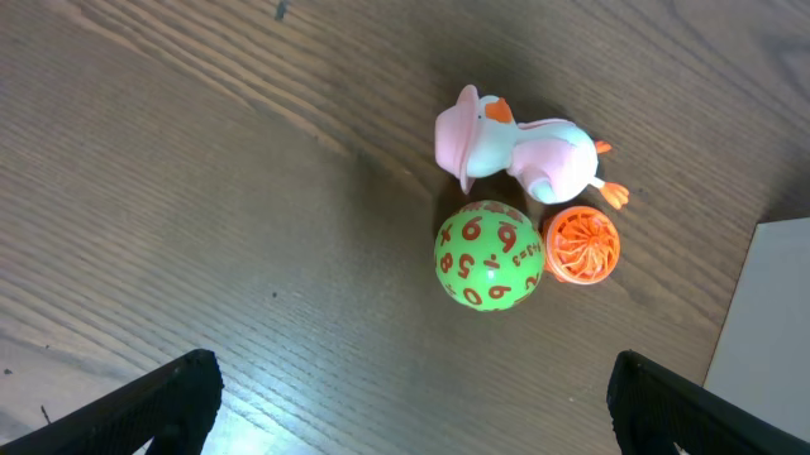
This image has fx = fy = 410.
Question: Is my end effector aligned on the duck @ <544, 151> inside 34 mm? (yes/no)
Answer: No

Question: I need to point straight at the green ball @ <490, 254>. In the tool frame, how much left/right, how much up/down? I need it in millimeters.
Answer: 45 to the right and 37 down

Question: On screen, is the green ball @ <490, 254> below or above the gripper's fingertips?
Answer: Above

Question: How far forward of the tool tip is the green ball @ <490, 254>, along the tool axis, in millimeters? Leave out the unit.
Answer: 120

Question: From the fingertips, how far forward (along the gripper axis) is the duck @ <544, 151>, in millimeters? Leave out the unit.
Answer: 174

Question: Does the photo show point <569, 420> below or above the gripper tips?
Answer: Below

